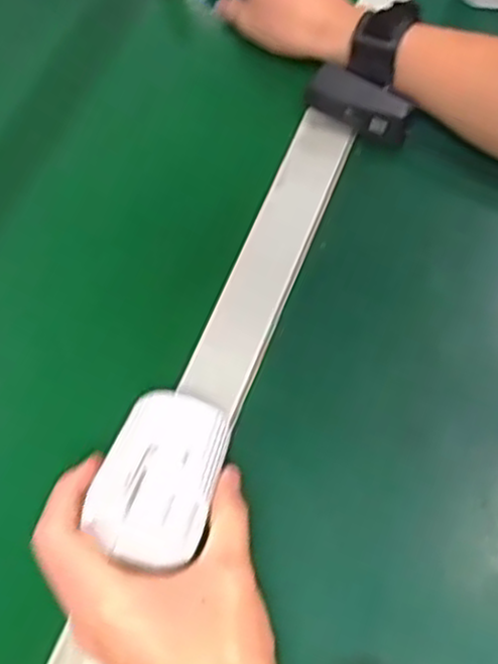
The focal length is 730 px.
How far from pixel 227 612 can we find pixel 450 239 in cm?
25.3

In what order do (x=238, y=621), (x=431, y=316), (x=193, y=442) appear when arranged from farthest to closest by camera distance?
(x=431, y=316) > (x=193, y=442) > (x=238, y=621)

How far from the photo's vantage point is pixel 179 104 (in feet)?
1.981

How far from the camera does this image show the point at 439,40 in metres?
0.459

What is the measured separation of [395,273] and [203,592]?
21.7cm

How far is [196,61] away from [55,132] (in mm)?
131

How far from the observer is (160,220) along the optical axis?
641mm

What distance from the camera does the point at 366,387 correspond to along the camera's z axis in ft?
1.431

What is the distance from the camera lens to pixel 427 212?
46.5cm

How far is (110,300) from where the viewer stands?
25.87 inches

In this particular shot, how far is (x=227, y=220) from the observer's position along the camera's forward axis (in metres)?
0.640

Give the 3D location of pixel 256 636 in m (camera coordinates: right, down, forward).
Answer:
(0.006, 0.132, 0.345)

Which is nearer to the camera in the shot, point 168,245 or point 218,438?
point 218,438

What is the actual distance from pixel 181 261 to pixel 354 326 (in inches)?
9.61

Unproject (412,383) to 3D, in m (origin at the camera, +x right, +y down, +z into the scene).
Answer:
(0.098, 0.029, 0.428)

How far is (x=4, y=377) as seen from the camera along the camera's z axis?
2.096ft

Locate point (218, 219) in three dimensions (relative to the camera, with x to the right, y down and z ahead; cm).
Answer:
(-2.4, -10.1, 64.0)

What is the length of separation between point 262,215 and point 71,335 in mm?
230

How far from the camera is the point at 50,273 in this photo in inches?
25.28

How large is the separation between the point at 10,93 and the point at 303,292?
0.343 metres

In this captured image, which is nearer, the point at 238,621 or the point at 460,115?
the point at 238,621

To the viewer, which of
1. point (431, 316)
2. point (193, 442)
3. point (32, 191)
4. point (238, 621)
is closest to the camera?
point (238, 621)
